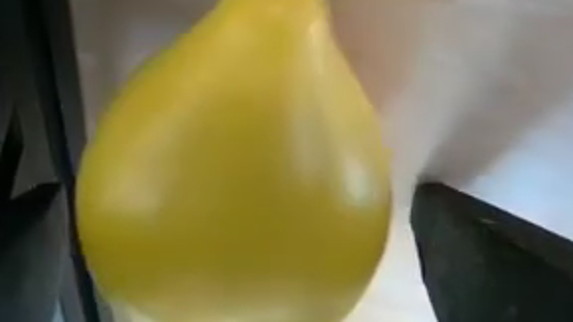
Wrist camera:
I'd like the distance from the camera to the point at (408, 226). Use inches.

The depth is 4.6 inches.

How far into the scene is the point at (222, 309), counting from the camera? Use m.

Roughly 0.079 meters.

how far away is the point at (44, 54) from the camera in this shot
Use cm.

Estimated at 9.3 centimeters.

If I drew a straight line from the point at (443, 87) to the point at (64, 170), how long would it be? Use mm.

approx 63 millimeters

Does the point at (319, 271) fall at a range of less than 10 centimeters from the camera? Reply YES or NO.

YES

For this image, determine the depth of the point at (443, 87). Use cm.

Somewhere near 9.7 centimeters.

